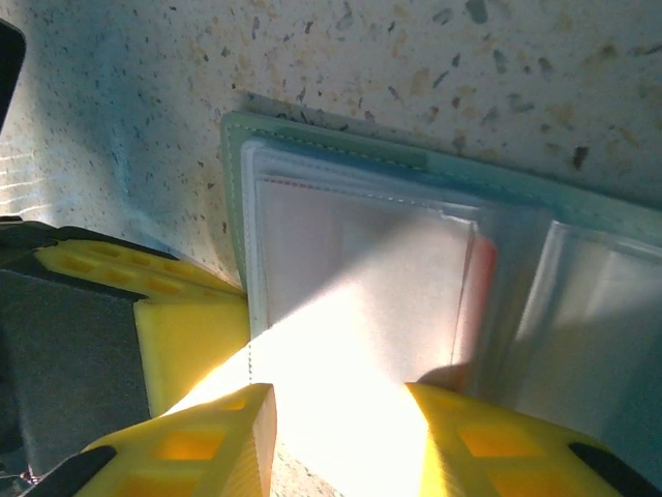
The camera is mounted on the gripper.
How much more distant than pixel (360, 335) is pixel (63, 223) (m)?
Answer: 0.150
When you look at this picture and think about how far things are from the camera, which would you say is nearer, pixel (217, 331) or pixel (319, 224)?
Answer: pixel (319, 224)
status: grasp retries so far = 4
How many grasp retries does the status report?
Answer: 4 retries
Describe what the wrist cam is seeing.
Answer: An open green holder with clear plastic sleeves lies on a pale speckled surface. Yellow gripper fingers come in from the bottom edge, and a black and yellow object sits at the left. Strong light falls across part of the holder.
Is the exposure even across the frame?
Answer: No, a bright patch at the bottom center is blown out while other areas are in shadow.
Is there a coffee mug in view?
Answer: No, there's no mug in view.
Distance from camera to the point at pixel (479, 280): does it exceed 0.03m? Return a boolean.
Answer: True
